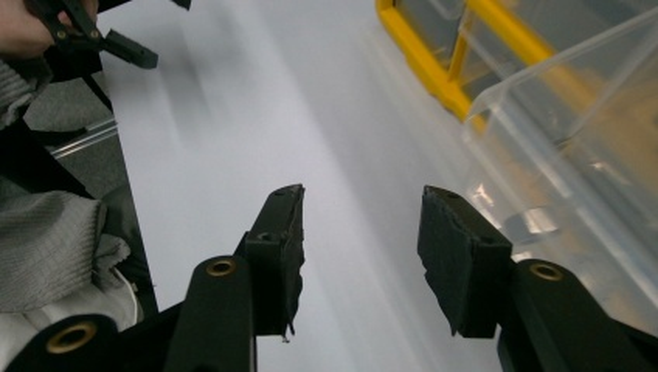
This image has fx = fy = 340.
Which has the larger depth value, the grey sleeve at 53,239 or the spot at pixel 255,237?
The grey sleeve at 53,239.
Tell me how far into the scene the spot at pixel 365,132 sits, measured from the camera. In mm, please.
337 mm.
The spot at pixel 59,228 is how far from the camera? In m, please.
0.41 m.
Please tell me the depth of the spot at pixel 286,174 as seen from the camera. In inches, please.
13 in.
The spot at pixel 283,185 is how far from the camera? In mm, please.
324 mm.
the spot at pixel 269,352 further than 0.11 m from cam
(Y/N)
Y.
